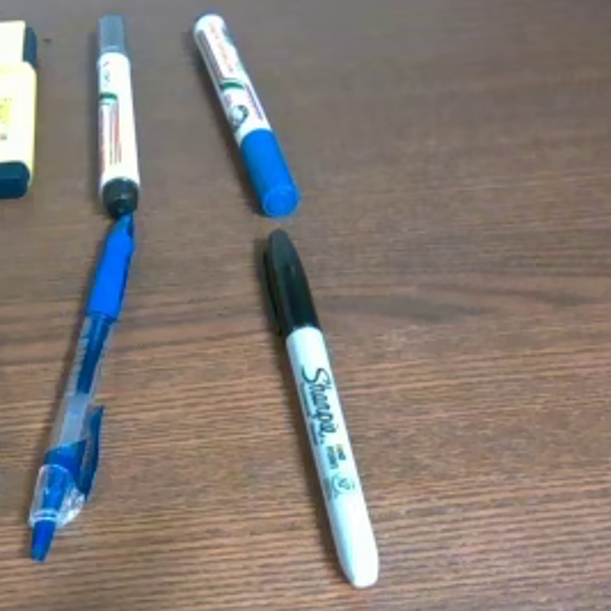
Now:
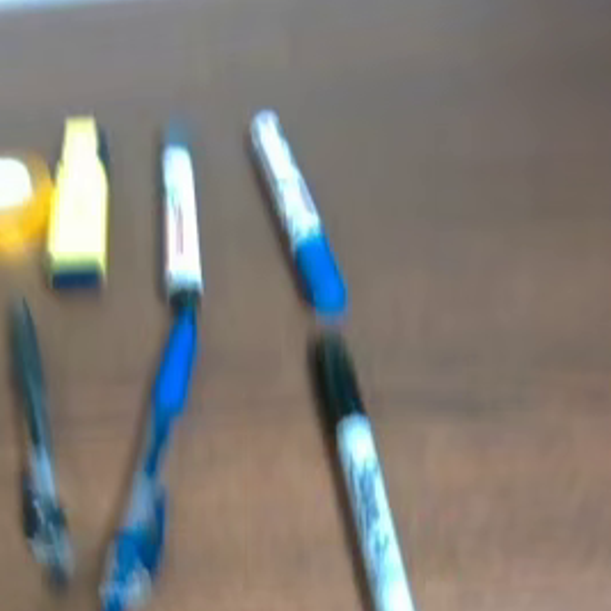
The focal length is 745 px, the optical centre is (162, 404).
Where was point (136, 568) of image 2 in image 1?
[69, 494]
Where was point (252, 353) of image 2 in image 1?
[196, 261]
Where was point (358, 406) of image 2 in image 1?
[310, 317]
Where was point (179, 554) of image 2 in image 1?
[116, 474]
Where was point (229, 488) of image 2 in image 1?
[171, 403]
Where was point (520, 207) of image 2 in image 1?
[481, 106]
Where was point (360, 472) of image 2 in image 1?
[313, 386]
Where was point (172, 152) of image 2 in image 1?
[109, 55]
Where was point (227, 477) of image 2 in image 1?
[169, 391]
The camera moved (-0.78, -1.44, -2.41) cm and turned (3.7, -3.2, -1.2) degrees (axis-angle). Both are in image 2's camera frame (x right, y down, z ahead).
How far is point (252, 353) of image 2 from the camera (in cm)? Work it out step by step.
Match in image 1: (196, 261)
Lens distortion: small
Corrected for the turn = (196, 261) rotated by (-3.7, 3.2, 1.2) degrees = (240, 311)
Shift in y = 311 − 353 = -42 px
Pixels from centre = 311 − 404 = -93 px
Depth = (focal length × move down − pixels from centre × move ahead) / shift = (745 × (-1.44) − (-93) × (-2.41)) / (-42) = (-1072.8 − 224.13) / (-42) = -1296.93 / (-42) = 30.9 cm
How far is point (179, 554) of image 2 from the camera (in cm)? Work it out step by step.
Match in image 1: (116, 474)
Lens distortion: small
Corrected for the turn = (116, 474) rotated by (-3.7, 3.2, 1.2) degrees = (156, 522)
Shift in y = 522 − 554 = -32 px
Pixels from centre = 522 − 404 = 118 px
Depth = (focal length × move down − pixels from centre × move ahead) / shift = (745 × (-1.44) − 118 × (-2.41)) / (-32) = (-1072.8 − (-284.38)) / (-32) = -788.42 / (-32) = 24.6 cm
